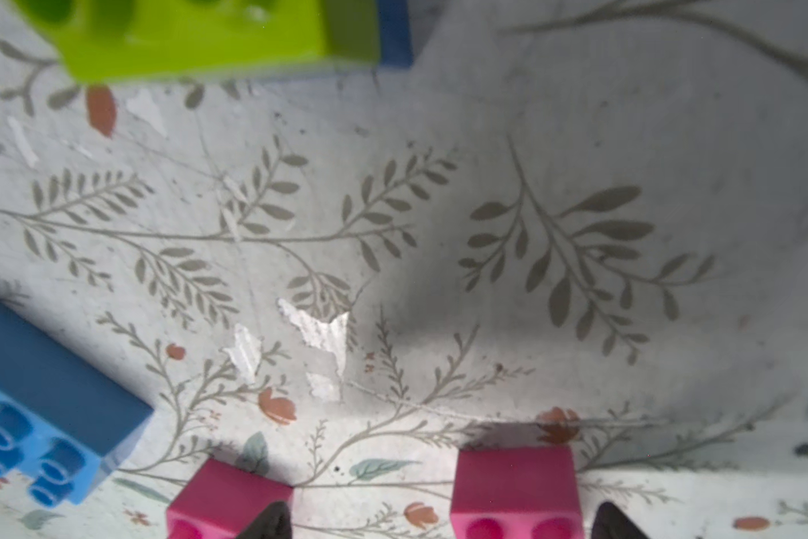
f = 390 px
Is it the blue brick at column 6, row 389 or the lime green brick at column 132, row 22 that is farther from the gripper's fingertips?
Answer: The blue brick
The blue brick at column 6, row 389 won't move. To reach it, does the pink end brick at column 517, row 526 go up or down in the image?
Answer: Up
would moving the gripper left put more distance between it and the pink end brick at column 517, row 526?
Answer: Yes
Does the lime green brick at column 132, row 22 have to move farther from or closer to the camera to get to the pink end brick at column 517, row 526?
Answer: Farther
